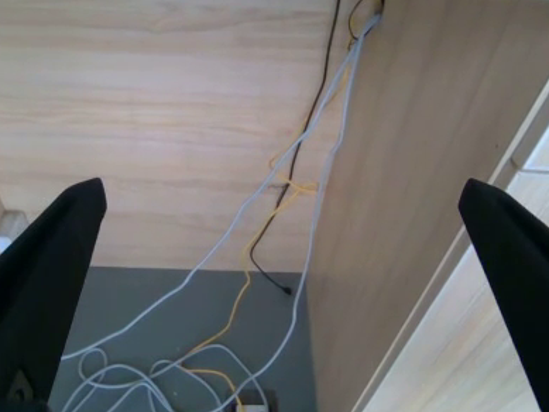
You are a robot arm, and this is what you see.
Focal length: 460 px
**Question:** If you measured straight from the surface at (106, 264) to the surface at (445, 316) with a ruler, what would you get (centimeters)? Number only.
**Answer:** 98.2

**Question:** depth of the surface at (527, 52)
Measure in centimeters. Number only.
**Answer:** 39.0

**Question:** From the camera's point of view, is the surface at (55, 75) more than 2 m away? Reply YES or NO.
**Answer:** NO

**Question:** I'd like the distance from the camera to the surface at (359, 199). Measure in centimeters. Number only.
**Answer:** 83.6

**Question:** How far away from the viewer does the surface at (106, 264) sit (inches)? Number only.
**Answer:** 50.7

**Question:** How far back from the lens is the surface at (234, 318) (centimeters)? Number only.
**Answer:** 121.0

